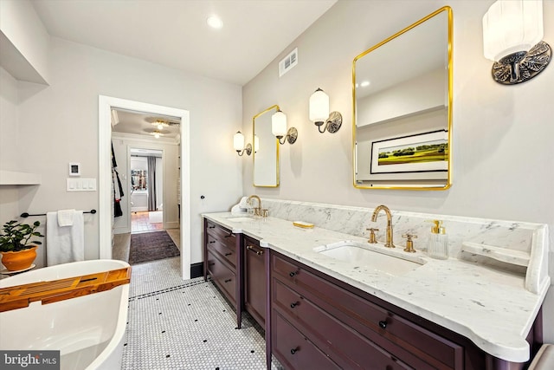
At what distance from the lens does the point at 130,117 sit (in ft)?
14.5

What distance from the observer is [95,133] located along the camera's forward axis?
2.40 m

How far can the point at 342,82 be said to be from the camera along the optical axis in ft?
5.88

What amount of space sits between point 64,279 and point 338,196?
229 cm

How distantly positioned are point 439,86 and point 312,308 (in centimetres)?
136

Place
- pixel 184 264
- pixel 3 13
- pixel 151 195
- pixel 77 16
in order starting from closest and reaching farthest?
pixel 3 13 < pixel 77 16 < pixel 184 264 < pixel 151 195

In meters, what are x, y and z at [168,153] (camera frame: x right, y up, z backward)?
(-3.09, 0.89, -6.35)

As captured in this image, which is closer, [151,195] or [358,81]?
[358,81]

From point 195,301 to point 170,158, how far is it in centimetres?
496

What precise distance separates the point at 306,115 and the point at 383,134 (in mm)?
863

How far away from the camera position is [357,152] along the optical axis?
1.64m

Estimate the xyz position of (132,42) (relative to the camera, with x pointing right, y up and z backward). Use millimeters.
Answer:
(-1505, 1491, -2328)

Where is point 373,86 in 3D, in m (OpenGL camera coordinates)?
(0.67, 0.69, -1.55)

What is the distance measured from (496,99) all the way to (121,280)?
252 cm

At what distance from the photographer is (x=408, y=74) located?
4.45 feet

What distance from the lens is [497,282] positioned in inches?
33.6

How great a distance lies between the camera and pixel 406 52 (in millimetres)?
1369

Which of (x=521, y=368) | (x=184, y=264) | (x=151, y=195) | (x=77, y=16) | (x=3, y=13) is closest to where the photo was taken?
(x=521, y=368)

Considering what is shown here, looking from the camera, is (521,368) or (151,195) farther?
(151,195)

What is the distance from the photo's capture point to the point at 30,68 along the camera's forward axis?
5.97 feet

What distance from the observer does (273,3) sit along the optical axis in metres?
1.84

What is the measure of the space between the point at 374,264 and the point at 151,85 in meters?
3.04

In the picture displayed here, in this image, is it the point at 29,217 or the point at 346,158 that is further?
the point at 29,217
